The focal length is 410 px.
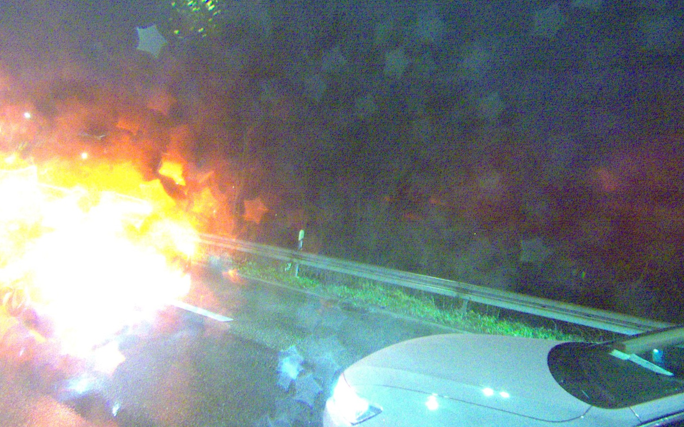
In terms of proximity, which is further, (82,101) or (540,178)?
(82,101)

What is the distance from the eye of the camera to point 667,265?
12078 millimetres

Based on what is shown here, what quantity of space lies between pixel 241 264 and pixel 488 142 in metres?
8.00

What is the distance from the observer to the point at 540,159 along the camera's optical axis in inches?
1041

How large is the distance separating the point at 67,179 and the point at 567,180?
91.7ft

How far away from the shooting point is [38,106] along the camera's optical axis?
118ft

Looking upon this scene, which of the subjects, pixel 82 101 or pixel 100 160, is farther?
pixel 82 101

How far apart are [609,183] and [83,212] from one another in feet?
48.9

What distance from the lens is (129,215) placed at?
4785 mm

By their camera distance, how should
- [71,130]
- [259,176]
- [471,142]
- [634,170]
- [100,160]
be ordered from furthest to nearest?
[71,130]
[100,160]
[259,176]
[634,170]
[471,142]

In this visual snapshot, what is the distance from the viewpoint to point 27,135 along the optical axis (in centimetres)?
3176

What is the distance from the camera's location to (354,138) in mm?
13871

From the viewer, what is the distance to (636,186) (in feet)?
45.3

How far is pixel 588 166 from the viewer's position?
45.5 ft

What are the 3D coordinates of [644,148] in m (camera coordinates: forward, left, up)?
(13.20, -9.24, 1.90)

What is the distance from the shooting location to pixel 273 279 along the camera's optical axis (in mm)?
9812

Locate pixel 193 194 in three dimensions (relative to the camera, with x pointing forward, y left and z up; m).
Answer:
(18.33, 6.71, 0.84)

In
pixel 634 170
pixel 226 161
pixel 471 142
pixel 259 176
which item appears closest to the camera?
pixel 471 142

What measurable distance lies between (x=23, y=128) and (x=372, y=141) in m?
31.9

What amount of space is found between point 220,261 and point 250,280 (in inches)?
83.5

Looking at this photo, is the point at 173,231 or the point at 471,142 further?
the point at 471,142

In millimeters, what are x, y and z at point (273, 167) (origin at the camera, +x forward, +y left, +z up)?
(17709, 2965, 1899)

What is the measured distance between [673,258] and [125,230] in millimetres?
14748
